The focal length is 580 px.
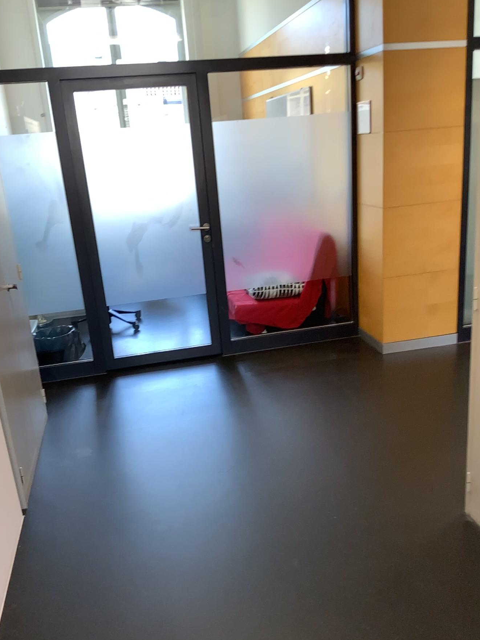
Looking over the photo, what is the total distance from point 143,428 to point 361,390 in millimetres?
1402

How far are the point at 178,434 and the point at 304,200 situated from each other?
2063mm

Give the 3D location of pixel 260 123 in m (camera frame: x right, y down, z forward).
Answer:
(0.15, -1.42, 4.16)

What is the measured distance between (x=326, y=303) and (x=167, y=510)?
2.52m

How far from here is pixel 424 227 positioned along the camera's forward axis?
4115 millimetres

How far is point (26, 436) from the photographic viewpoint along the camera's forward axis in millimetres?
2999

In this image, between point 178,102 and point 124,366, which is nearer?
point 178,102

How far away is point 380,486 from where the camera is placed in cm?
271

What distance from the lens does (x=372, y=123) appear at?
3829 millimetres

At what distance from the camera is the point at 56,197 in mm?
3994

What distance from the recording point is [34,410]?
3.24 metres

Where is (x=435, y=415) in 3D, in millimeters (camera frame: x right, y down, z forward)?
(1136, 555, 3365)

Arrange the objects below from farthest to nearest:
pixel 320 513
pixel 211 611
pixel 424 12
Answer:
pixel 424 12
pixel 320 513
pixel 211 611

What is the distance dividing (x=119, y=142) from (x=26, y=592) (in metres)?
2.88

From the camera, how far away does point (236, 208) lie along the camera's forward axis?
4.30 meters

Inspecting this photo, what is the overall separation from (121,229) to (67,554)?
240 cm

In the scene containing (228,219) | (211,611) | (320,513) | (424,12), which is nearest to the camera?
(211,611)

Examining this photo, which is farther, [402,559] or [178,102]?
[178,102]

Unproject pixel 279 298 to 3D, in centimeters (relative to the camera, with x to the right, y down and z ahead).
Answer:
(32, -17, 460)

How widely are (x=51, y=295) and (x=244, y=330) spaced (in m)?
1.49

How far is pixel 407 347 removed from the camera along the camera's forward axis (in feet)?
14.3

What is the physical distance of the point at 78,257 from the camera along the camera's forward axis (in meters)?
4.15

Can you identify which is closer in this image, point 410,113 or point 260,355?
point 410,113
